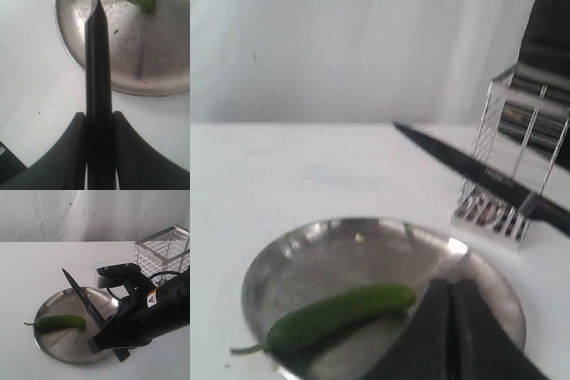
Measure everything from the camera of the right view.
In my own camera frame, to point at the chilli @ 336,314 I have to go down.
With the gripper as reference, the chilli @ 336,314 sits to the left.
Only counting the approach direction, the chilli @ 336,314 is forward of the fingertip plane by 20.2 cm.
